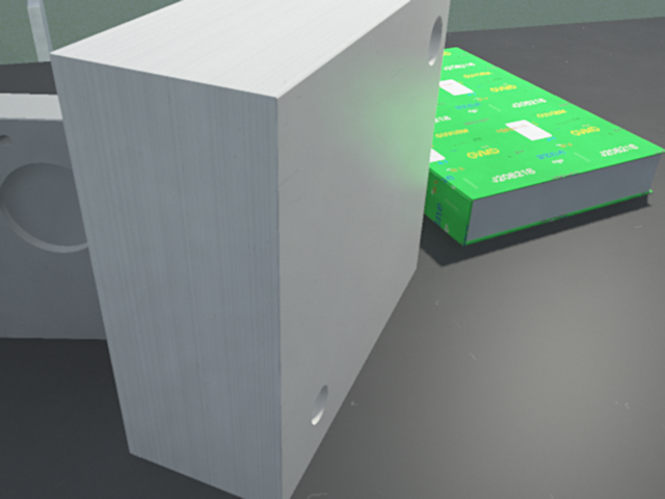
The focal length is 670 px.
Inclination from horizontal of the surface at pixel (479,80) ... 0°
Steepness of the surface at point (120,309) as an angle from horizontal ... 90°
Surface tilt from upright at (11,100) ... 90°
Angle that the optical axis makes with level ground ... 34°
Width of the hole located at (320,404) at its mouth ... 1.5cm
